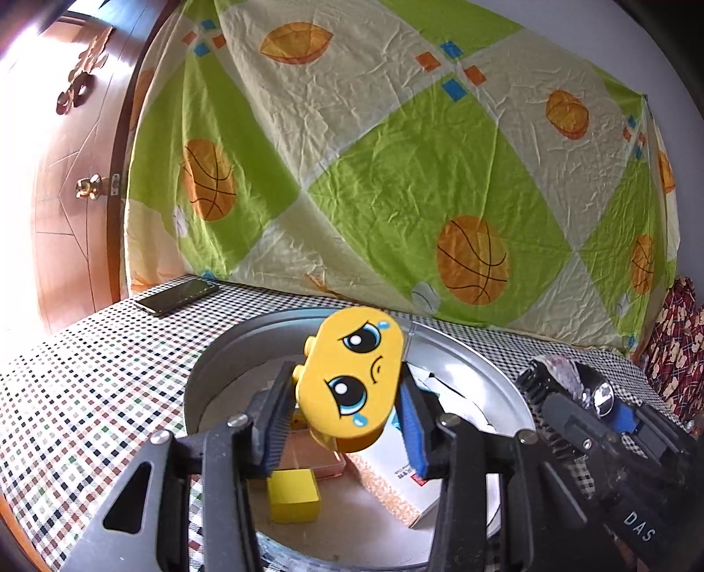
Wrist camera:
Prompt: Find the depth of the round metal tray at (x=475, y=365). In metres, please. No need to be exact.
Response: 0.25 m

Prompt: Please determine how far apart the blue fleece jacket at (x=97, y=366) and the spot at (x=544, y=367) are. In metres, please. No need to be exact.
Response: I can't find the blue fleece jacket in this picture.

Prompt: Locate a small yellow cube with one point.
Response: (x=294, y=495)

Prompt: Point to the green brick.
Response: No green brick in view, so I can't say.

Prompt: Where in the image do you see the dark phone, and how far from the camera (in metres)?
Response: (x=178, y=297), 0.40 m

